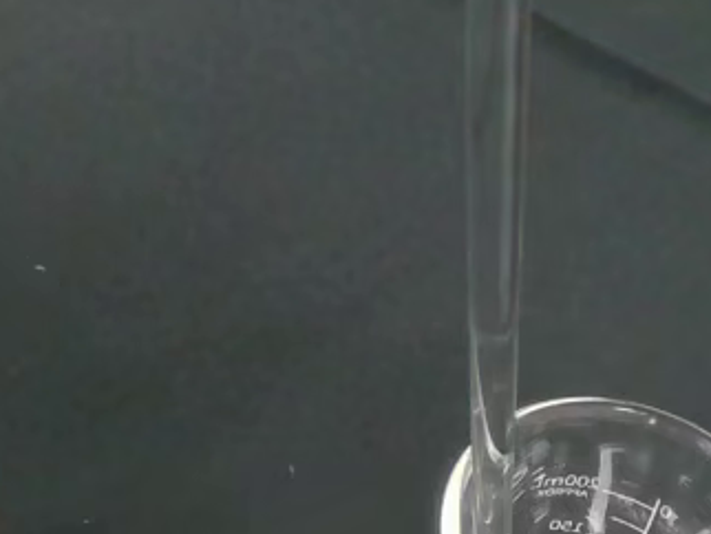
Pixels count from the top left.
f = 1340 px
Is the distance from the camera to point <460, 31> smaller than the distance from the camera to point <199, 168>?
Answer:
no
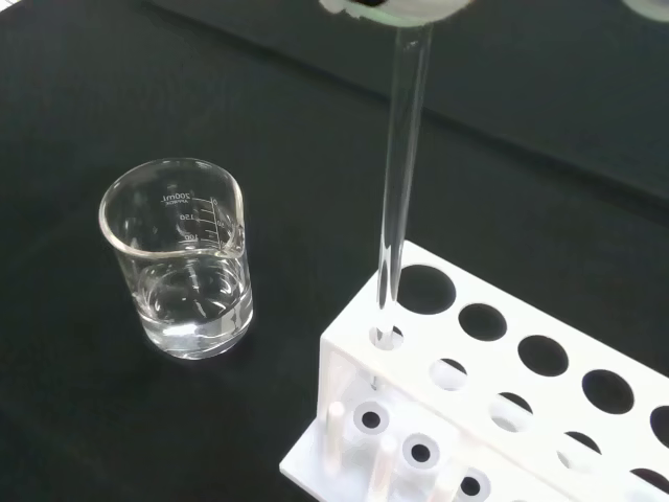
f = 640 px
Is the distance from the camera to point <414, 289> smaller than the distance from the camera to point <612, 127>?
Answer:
yes
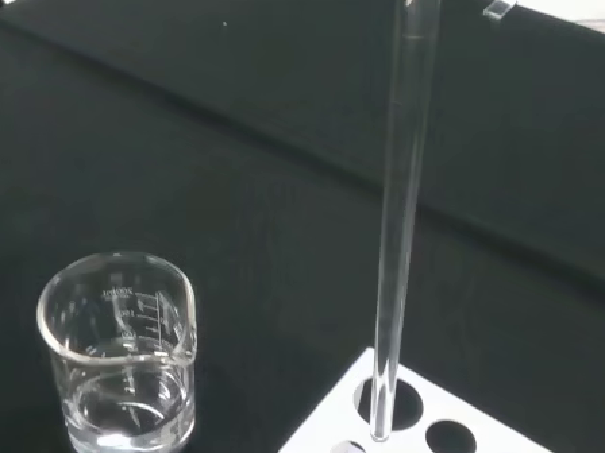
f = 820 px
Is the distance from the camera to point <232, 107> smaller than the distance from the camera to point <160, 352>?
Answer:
no
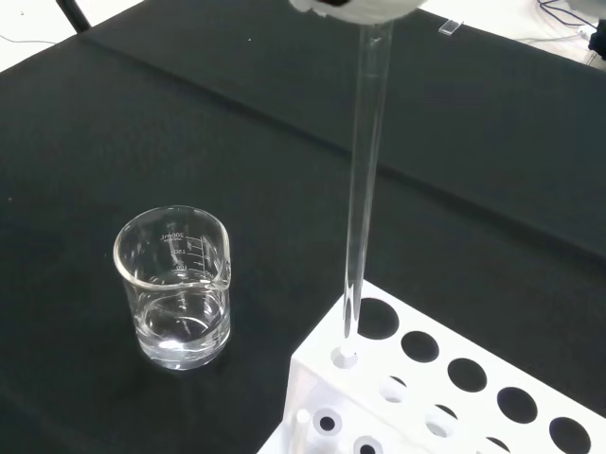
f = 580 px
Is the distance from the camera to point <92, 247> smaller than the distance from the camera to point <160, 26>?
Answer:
yes
